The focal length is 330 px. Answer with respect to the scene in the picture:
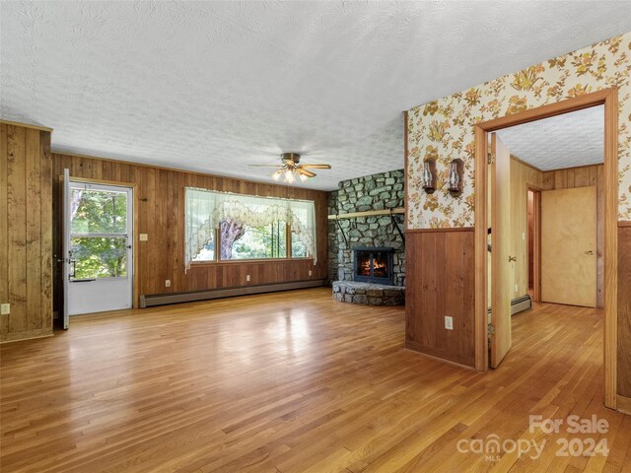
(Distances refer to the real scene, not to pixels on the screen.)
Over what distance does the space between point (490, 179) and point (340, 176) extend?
416cm

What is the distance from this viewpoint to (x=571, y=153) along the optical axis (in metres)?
4.73

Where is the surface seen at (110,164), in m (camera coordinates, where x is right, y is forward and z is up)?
(-3.34, 5.32, 1.18)

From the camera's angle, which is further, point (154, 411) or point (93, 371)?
point (93, 371)

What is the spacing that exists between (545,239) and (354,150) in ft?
13.0

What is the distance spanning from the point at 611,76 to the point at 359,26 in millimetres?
1718

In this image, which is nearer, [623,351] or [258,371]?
[623,351]

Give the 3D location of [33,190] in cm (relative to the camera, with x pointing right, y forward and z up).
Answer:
(-327, 377, 53)

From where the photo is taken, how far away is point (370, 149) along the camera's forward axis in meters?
4.80

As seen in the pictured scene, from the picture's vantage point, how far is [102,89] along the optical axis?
2844mm

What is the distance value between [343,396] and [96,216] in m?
4.95

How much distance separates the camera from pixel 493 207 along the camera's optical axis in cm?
288

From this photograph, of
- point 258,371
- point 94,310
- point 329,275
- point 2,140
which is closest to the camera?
point 258,371

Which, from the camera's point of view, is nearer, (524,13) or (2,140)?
(524,13)

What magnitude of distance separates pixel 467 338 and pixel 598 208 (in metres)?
4.39

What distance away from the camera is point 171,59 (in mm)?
2381

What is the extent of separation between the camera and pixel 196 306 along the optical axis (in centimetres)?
565

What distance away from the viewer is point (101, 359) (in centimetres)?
307

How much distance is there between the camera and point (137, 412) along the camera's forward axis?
2.11 metres

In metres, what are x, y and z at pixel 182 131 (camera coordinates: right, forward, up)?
(-1.61, 3.96, 1.28)

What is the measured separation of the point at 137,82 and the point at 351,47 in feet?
5.92

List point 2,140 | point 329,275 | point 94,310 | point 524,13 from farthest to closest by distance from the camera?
1. point 329,275
2. point 94,310
3. point 2,140
4. point 524,13

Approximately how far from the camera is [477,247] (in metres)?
2.79
